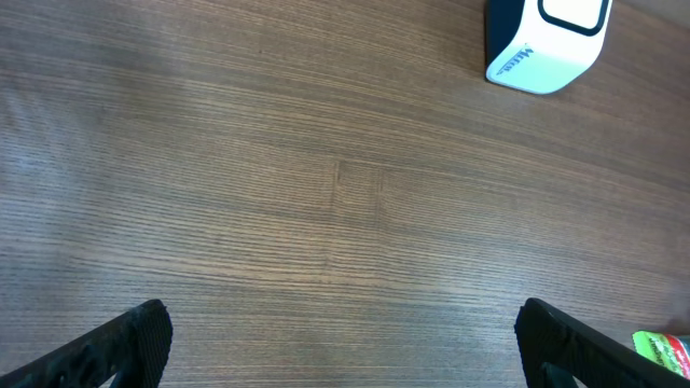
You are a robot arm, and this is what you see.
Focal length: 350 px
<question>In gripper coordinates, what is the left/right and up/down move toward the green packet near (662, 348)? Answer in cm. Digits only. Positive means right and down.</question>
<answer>+29.1, +19.5</answer>
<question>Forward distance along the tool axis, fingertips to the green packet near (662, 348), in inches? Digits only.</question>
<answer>6.1</answer>
